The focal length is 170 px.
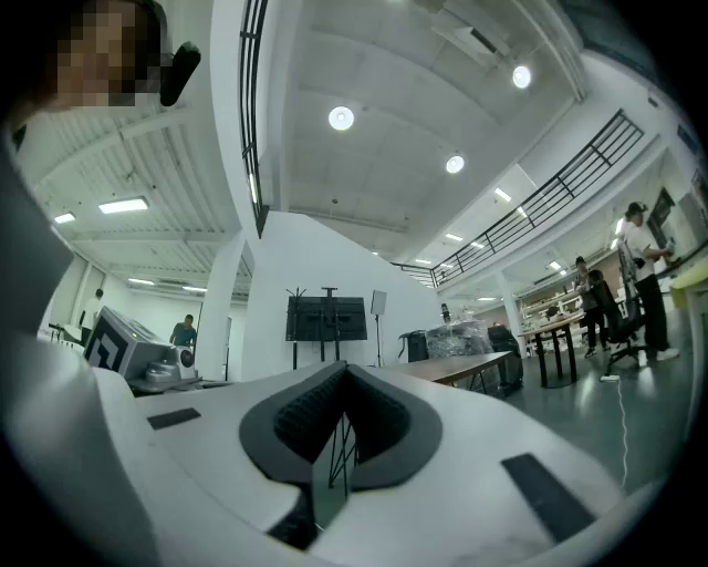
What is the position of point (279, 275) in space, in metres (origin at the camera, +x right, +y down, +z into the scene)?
(-1.179, -0.092, 2.721)

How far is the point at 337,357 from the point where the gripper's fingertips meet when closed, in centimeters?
225.3

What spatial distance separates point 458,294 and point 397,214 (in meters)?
3.479

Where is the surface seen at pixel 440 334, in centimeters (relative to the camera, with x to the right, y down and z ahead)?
(100.3, 59.3, 164.3)

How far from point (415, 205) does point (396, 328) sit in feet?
14.652

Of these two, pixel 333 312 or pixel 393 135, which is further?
pixel 393 135

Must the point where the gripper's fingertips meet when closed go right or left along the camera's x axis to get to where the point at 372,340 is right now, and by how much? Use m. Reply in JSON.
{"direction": "right", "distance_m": 0.411}

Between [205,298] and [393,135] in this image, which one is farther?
[393,135]

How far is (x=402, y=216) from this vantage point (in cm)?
585.7

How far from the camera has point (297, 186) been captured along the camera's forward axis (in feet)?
15.321

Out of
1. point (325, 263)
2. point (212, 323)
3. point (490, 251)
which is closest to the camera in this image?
point (212, 323)

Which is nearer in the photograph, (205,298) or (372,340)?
(205,298)

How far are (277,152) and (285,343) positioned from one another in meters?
3.863

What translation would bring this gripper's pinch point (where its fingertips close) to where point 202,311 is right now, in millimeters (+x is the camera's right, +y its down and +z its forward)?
(-1516, 273, 1302)

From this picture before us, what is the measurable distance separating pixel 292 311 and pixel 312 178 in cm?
410.8

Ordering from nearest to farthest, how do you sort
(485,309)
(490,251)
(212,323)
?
(212,323), (490,251), (485,309)

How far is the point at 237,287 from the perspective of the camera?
12.519 ft

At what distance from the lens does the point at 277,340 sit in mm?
2333

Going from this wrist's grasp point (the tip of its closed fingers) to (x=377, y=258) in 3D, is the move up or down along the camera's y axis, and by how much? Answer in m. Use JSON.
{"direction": "up", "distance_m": 0.519}

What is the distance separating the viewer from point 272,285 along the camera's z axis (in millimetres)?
2629

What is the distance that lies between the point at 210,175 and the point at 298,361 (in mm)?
2507

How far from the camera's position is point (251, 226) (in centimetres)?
218.0

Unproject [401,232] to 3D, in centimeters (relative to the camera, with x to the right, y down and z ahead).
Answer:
(214.2, -199.6, 655.5)

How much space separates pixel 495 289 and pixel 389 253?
181.53 inches

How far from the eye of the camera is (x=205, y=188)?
143.5 centimetres

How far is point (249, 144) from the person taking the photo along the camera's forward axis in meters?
1.710

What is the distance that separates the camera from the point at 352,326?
2441 mm
